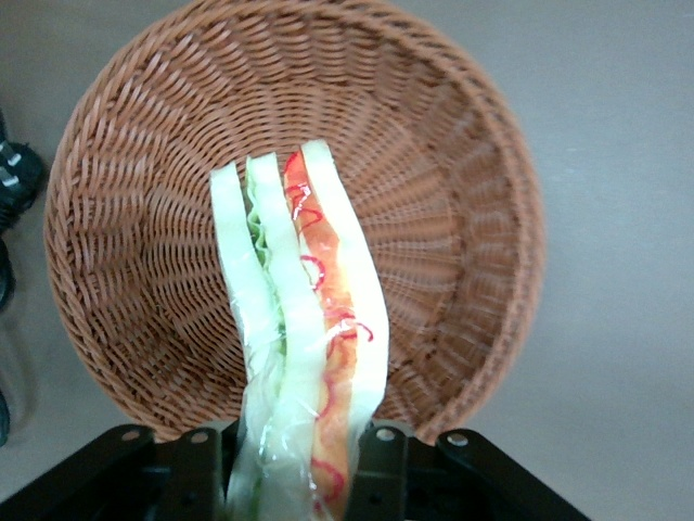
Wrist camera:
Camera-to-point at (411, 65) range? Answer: 0.235 m.
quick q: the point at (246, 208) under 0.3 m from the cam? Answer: Yep.
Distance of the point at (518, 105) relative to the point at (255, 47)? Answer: 0.175 m.
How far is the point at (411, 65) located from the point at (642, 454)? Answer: 0.329 m.
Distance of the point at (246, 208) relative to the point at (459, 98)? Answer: 0.143 m.
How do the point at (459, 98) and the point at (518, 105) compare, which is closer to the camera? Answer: The point at (459, 98).
